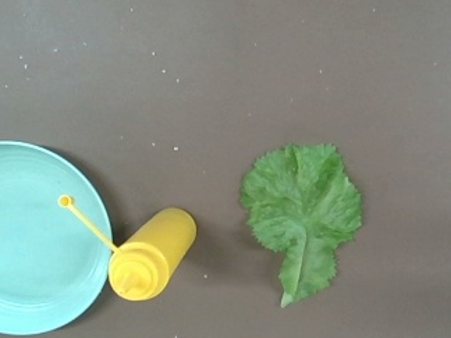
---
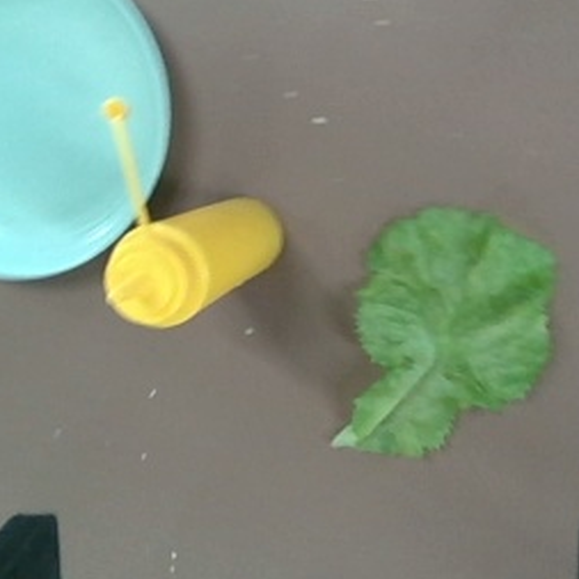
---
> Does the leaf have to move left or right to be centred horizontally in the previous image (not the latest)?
left
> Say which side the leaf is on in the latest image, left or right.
right
